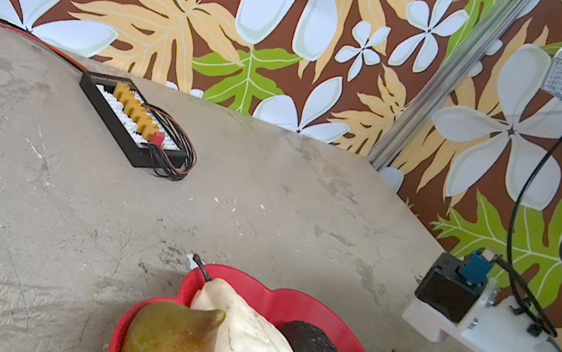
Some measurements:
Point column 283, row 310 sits 330 mm from the camera.
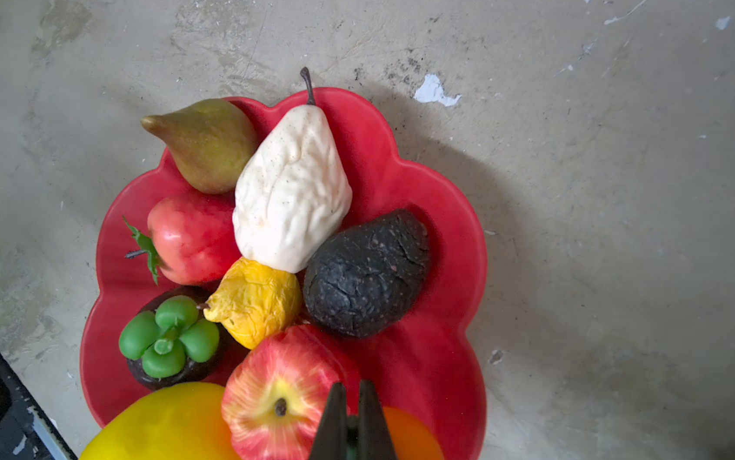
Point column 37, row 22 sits 323 mm from the camera.
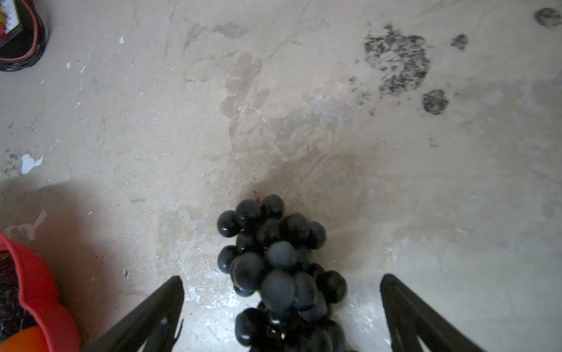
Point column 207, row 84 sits 189 mm from the camera.
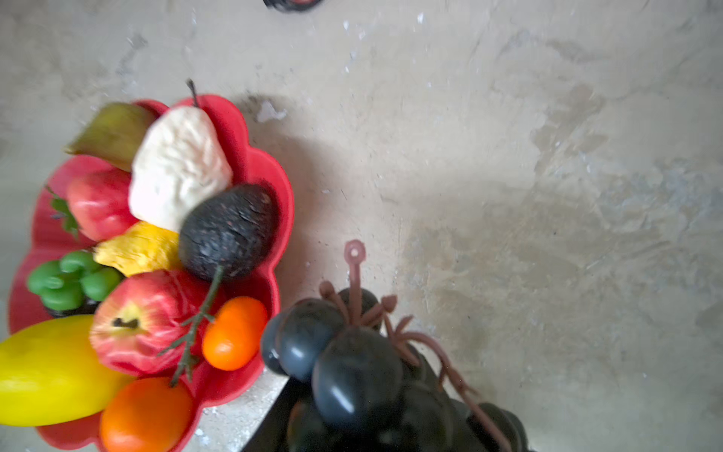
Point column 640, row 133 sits 177 mm from the camera.
